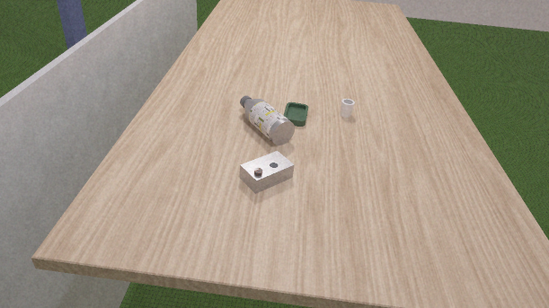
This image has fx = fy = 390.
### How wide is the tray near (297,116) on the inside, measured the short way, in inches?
1.7 in

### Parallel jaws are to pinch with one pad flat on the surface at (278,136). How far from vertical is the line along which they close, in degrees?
90°

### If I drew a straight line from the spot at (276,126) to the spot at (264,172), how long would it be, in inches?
5.5 in

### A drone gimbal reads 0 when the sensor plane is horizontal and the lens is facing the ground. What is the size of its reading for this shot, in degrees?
54°

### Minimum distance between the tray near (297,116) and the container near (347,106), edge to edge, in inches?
3.3 in

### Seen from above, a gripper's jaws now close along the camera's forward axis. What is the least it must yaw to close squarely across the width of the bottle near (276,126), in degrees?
55°

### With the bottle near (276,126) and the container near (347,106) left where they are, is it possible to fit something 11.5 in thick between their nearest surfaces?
no

